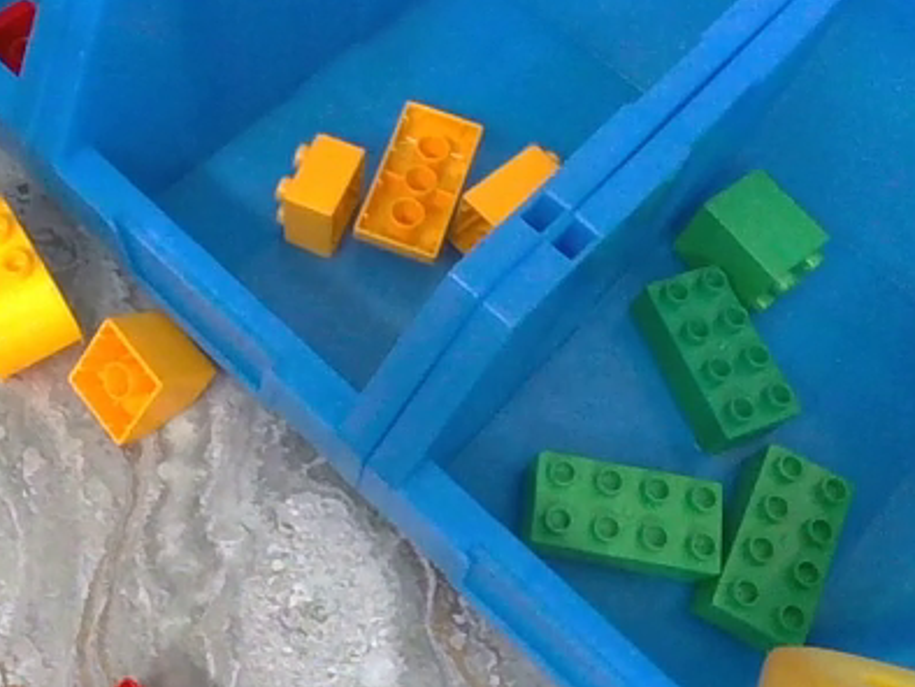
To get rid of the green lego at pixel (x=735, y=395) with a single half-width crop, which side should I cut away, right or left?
right
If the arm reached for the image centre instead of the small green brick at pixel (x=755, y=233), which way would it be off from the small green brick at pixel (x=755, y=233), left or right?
left
